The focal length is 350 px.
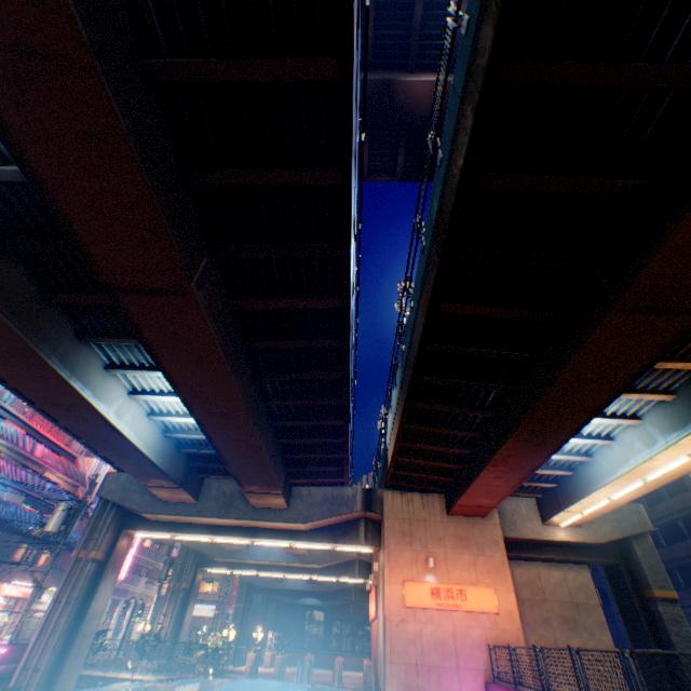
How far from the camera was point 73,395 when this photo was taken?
38.3ft

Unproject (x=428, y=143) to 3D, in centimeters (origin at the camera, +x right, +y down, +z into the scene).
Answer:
(231, -567, 967)

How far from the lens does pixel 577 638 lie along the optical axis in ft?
60.1

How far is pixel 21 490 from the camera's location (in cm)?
3056

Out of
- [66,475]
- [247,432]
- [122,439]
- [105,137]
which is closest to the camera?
[105,137]

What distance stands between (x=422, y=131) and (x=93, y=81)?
63.0 feet

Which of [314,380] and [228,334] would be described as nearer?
[228,334]

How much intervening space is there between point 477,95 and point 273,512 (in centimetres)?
2079

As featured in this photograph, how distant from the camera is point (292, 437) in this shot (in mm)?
16453

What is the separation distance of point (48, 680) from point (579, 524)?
91.6ft

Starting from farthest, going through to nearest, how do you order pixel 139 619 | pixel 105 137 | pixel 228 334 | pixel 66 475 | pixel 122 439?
1. pixel 139 619
2. pixel 66 475
3. pixel 122 439
4. pixel 228 334
5. pixel 105 137

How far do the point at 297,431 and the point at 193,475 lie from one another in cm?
799

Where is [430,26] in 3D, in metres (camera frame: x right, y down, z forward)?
(4.04, -15.22, 16.48)

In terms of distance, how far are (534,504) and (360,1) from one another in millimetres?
23515

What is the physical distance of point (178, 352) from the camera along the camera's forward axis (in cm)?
948

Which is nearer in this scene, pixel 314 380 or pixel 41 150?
pixel 41 150

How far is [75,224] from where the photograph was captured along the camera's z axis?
6.58 metres

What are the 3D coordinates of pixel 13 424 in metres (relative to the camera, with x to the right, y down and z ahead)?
(-30.48, 7.29, 31.72)

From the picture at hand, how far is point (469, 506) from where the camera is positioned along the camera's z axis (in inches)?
719

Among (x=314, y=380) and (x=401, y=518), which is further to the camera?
(x=401, y=518)

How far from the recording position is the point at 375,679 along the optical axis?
18.4 m

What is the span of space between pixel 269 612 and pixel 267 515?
2501 inches

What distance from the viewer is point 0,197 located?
7945mm
